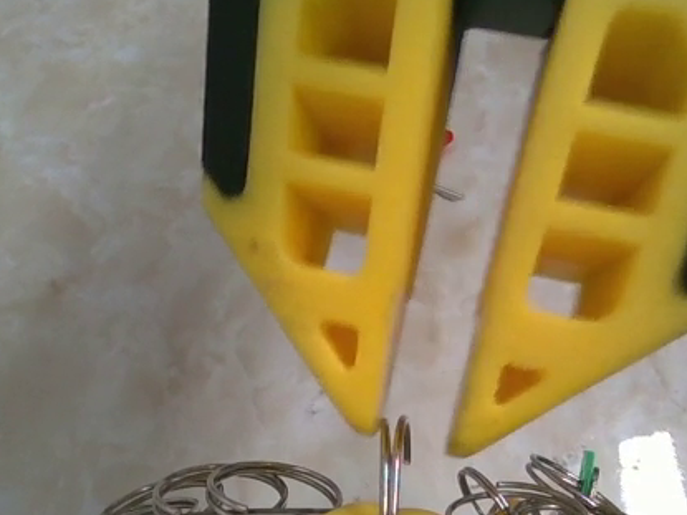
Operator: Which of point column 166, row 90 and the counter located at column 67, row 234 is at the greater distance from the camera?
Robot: point column 166, row 90
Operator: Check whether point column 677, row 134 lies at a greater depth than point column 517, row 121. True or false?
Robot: false
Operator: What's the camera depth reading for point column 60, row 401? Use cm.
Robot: 30.3 centimetres
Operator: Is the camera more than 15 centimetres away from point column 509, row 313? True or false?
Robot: false
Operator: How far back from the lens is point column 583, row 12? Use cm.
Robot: 6.8 centimetres
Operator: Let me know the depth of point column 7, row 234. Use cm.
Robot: 36.8 centimetres
